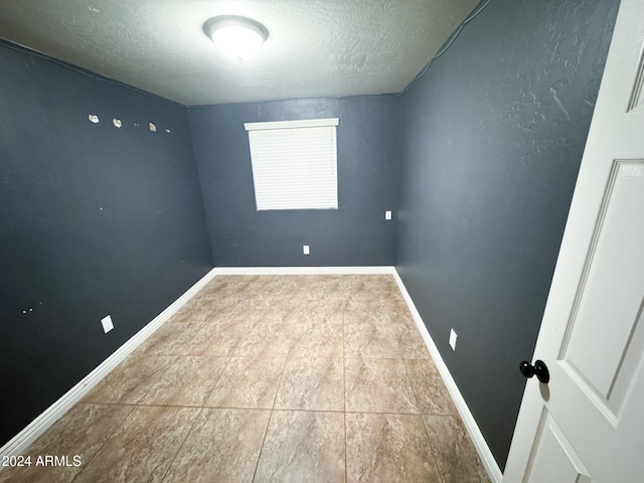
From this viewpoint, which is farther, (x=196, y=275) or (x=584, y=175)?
(x=196, y=275)

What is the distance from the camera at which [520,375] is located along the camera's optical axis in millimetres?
1008

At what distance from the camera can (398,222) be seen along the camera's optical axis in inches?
123

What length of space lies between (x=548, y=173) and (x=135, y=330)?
307 centimetres

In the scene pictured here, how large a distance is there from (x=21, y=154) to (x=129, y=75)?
3.31 ft

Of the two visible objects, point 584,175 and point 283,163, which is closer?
point 584,175

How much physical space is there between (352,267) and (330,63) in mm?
2422

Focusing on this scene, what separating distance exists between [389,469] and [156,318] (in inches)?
95.6

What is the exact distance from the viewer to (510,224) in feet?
3.40

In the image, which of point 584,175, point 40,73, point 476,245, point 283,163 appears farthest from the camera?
point 283,163

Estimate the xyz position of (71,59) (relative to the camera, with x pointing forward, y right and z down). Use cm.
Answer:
(166, -171, -124)

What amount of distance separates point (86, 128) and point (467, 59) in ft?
8.63

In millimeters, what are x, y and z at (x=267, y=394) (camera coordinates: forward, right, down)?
(1706, -385, 1076)

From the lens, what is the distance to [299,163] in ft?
10.3

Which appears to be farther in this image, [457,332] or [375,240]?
[375,240]

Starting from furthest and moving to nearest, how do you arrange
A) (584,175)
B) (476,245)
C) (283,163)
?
(283,163) → (476,245) → (584,175)

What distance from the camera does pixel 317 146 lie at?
3049 millimetres

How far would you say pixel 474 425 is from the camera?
1368 mm

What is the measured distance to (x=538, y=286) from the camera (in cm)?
89

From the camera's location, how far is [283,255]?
3543mm

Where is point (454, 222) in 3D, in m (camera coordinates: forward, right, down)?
(1.57, 0.85, -0.12)

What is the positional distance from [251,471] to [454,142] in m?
2.20

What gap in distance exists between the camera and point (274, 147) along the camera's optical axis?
3096 millimetres
